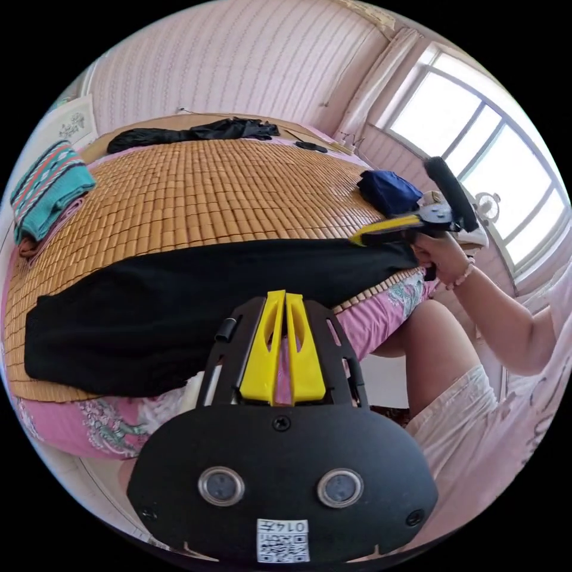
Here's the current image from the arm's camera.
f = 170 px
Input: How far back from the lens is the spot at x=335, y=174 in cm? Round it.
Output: 67 cm
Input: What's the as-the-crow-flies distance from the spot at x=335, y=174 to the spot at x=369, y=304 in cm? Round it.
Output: 68 cm
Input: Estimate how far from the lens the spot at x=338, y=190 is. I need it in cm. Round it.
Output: 58 cm
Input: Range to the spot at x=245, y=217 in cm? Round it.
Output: 34 cm
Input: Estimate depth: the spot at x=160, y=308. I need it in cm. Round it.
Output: 18 cm
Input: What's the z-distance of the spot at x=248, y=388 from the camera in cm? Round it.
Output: 6 cm
